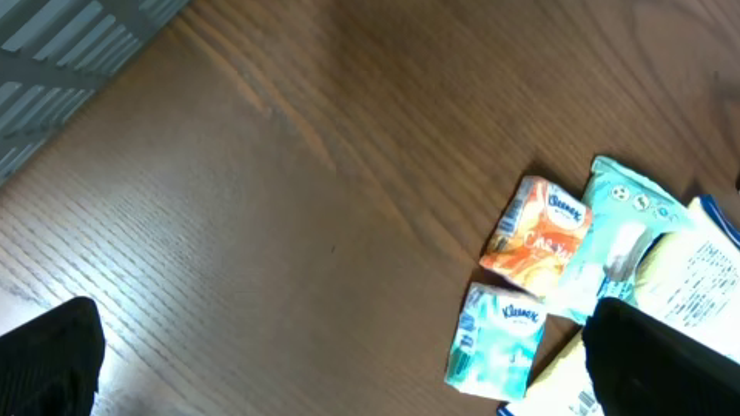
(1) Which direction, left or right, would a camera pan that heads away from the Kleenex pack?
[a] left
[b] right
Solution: a
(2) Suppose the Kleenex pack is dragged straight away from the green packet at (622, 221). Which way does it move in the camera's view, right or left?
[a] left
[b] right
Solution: a
